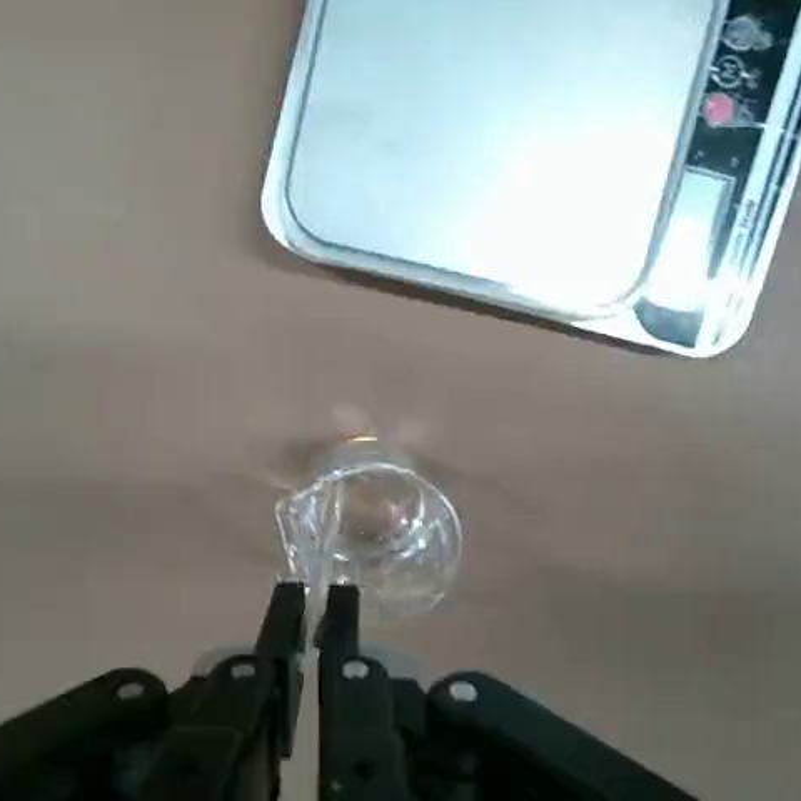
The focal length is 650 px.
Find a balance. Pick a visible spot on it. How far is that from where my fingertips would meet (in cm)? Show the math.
Where the fingertips would meet: pixel (318, 619), depth ≈ 15.6 cm
Balance: pixel (574, 162), depth ≈ 23.9 cm
Ahead = object depth - fingertip depth = 23.9 - 15.6 = 8.3 cm
Right of the fingertips ≈ 9.0 cm
Down from the fingertips ≈ -14.2 cm
Distance = √(ahead² + right² + down²) = √(8.3² + 9.0² + (-14.2)²) = 18.7 cm
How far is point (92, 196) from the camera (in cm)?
27.0
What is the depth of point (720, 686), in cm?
30.6
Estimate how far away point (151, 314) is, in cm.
27.7
